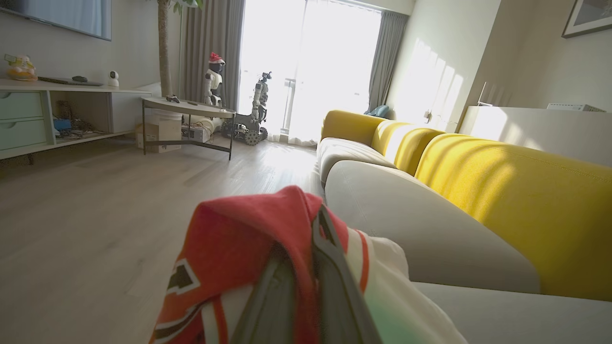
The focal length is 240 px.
(1) The point at (370, 14) is how far from the camera?
A) 367 cm
B) 2136 cm
C) 1188 cm
D) 660 cm
Solution: A) 367 cm
(2) What depth would a depth sensor at the camera report for the point at (387, 217)?
A) 27 cm
B) 81 cm
C) 141 cm
D) 47 cm
Solution: B) 81 cm
(3) For this image, determine the depth of the point at (418, 145).
A) 102 cm
B) 542 cm
C) 310 cm
D) 177 cm
Solution: D) 177 cm
(4) Who's closer to the camera, the point at (409, 76) or the point at (395, 57)?
A) the point at (395, 57)
B) the point at (409, 76)
Solution: B) the point at (409, 76)
(5) Work out how far the point at (360, 223) is from the camera's viewpoint.
A) 58 cm
B) 83 cm
C) 41 cm
D) 29 cm
Solution: B) 83 cm
(6) How far is the point at (395, 57) located from the point at (418, 145)?
A) 480 cm
B) 260 cm
Solution: B) 260 cm
